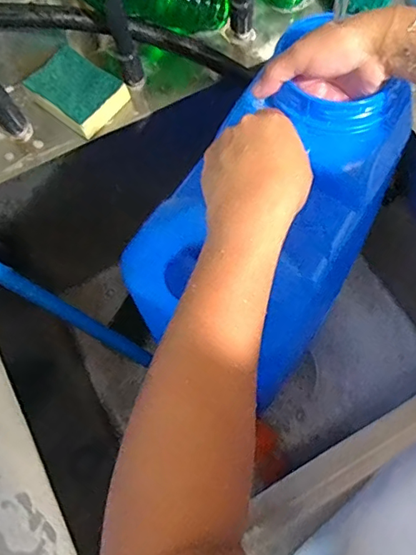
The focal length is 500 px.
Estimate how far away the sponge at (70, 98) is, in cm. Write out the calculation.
Endpoints: (43, 65), (113, 117)
Physical size ~ 10.3 cm
Apparent size = sqrt((113 - 43)**2 + (117 - 65)**2) = 87 px
Depth = focal length * physical size / apparent size = 500 * 10.3 / 87 = 59.2 cm
